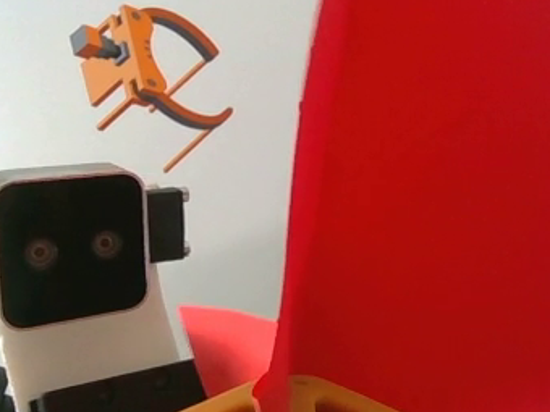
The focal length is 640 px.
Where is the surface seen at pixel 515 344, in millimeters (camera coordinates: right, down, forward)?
(50, 29, 134)

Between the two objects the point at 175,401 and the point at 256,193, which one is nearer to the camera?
the point at 175,401

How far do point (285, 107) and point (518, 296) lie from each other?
0.606m

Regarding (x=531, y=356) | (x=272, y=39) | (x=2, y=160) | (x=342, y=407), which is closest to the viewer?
(x=342, y=407)

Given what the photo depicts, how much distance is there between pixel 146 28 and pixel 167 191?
52.9 centimetres

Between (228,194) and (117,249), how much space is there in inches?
21.44

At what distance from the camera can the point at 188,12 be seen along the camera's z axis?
0.683m

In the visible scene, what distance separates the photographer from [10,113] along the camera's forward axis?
644mm

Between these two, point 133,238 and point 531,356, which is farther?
point 133,238

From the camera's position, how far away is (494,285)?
135mm

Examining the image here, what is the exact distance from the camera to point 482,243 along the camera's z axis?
0.444ft

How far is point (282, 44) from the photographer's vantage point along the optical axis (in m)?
0.712

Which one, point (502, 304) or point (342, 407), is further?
point (502, 304)

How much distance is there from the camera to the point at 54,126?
2.200ft

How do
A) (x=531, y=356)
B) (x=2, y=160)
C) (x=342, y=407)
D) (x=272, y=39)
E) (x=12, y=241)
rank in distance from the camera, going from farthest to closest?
(x=272, y=39)
(x=2, y=160)
(x=12, y=241)
(x=531, y=356)
(x=342, y=407)

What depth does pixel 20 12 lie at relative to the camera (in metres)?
0.642

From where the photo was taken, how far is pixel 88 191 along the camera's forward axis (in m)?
0.177

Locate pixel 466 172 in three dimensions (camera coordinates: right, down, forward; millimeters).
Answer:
(41, -7, 136)

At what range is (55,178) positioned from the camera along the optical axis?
6.81 inches

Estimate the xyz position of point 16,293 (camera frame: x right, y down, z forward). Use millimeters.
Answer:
(-70, 23, 173)

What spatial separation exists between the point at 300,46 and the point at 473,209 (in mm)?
609

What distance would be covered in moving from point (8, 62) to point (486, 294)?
612mm

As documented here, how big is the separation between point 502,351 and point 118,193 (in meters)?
0.109
